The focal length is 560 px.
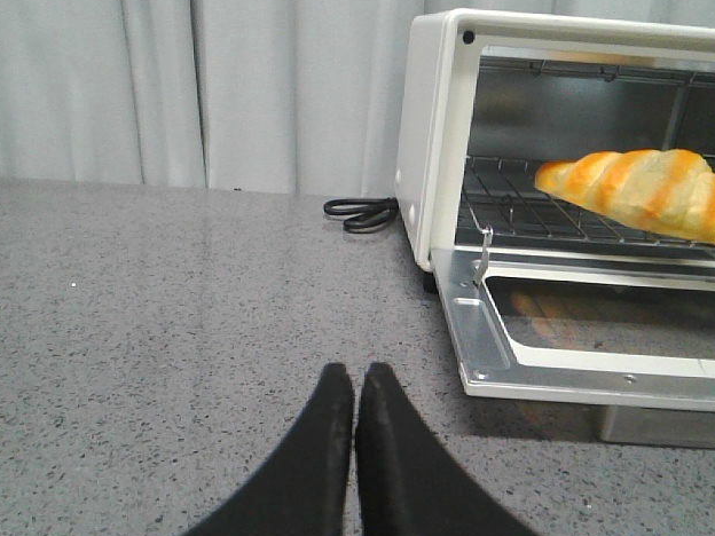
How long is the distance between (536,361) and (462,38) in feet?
0.68

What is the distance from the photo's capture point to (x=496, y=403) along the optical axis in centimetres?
31.7

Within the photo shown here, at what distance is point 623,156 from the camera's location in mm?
388

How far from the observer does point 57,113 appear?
0.63 meters

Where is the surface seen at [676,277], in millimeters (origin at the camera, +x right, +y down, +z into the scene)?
(227, 7, 405)

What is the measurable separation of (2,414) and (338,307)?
20.9 centimetres

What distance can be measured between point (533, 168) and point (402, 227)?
0.15 metres

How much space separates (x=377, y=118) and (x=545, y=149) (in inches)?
7.42

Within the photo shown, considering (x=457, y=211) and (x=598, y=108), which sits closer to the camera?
(x=457, y=211)

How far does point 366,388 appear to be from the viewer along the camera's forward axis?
0.329 ft

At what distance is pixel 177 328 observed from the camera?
370 mm

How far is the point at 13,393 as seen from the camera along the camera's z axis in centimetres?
29.9

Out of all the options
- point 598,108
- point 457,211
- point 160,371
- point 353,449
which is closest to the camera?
point 353,449

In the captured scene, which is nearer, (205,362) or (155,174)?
(205,362)

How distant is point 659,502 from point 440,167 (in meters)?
0.23

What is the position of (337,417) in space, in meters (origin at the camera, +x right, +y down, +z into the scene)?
(-0.003, 0.023, 0.090)

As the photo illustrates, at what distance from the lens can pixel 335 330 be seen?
1.249 feet

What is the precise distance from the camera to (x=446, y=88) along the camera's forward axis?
0.36 meters

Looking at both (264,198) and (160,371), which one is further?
(264,198)

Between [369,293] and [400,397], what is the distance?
339 millimetres

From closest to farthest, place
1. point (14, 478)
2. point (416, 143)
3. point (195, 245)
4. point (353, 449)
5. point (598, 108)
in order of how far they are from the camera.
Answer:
point (353, 449) < point (14, 478) < point (416, 143) < point (195, 245) < point (598, 108)

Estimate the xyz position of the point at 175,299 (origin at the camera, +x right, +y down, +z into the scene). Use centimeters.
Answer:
(-13.0, 2.2, 40.6)

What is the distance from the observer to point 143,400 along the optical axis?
30.1cm
